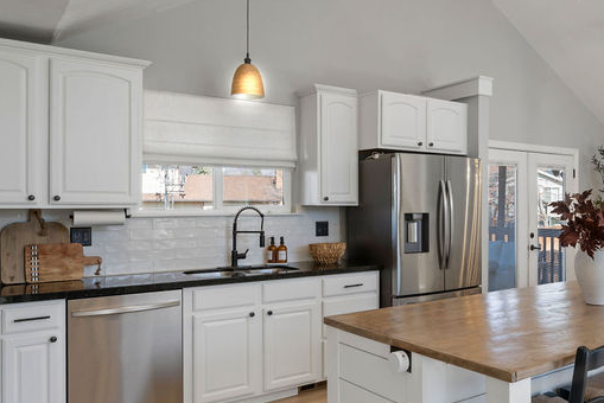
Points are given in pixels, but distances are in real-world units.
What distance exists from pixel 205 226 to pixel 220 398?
1.20 meters

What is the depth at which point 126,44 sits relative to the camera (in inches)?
164

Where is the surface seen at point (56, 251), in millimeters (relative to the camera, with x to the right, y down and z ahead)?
(-1415, 295, 3908)

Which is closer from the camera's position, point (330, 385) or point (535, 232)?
point (330, 385)

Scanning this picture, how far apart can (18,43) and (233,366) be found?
2.21m

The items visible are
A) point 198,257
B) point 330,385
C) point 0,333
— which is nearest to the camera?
point 330,385

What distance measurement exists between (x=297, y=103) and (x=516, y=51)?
9.00 ft

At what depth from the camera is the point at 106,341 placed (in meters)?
3.57

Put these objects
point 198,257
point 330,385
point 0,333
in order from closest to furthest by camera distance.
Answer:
point 330,385, point 0,333, point 198,257

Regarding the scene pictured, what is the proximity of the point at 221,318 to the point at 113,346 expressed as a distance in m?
0.61

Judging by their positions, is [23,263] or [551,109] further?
[551,109]

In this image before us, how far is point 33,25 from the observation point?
354 cm

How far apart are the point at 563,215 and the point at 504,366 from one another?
3.84 ft

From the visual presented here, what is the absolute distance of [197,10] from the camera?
4369 mm

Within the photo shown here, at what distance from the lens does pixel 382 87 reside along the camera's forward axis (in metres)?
5.13

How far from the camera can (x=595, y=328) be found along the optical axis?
2054 millimetres

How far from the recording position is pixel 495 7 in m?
5.82

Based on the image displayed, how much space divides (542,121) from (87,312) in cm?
477

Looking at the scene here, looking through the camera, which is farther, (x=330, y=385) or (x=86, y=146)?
(x=86, y=146)

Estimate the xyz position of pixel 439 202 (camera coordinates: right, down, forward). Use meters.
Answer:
(1.06, 0.00, 4.40)

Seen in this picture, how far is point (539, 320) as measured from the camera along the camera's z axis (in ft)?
7.37

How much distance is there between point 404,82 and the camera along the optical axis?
17.1 feet

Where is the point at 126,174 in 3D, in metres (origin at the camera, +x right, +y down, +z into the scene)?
(-1.01, -0.16, 3.81)
